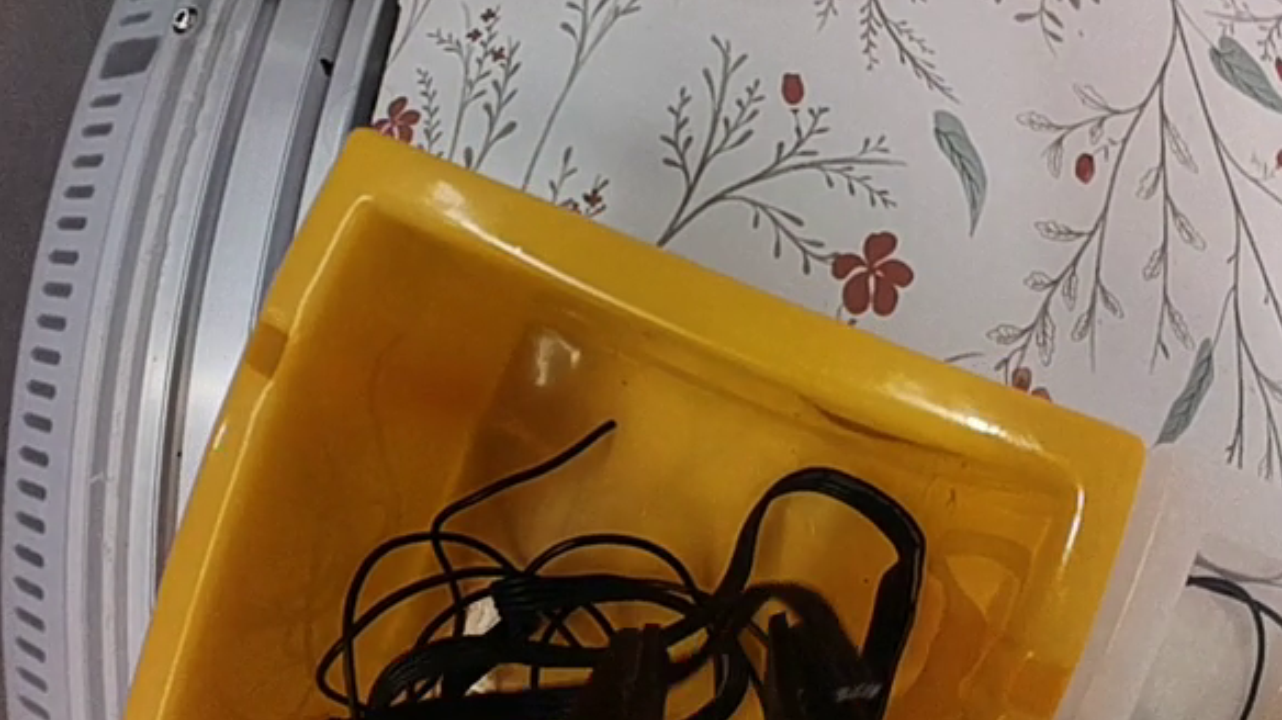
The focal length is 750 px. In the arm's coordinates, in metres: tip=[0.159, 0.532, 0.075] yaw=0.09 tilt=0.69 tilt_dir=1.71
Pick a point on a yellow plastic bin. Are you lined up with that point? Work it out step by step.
Yellow plastic bin: pixel (457, 325)
Going straight down, the gripper lands at: (722, 584)
Gap right in the image ~ -0.046 m
Gap up in the image ~ 0.050 m
Image right, in the arm's axes = (cos(yaw), sin(yaw)) = (cos(0.09), sin(0.09)) = (0.996, 0.090)
Image up, in the arm's axes = (-sin(yaw), cos(yaw)) = (-0.090, 0.996)
Move = gap right * image right + gap up * image up = -0.046 * (0.996, 0.090) + 0.050 * (-0.090, 0.996) = (-0.050, 0.046) m
Target = tip + move = (0.159, 0.532) + (-0.050, 0.046) = (0.109, 0.578) m
Length of the move = sqrt((-0.050)**2 + 0.046**2) = 0.068 m
Lined up (within 0.02 m)? 0.068 >= 0.02, so no
